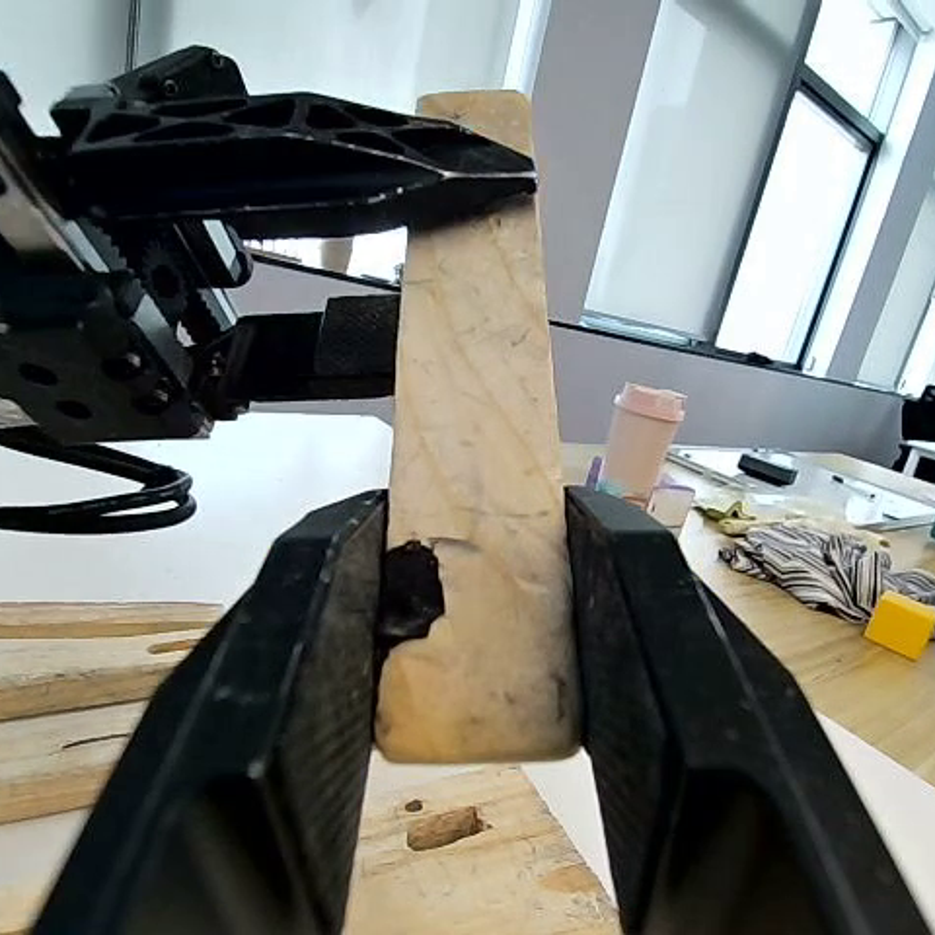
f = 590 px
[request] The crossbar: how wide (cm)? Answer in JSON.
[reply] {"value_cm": 2.8}
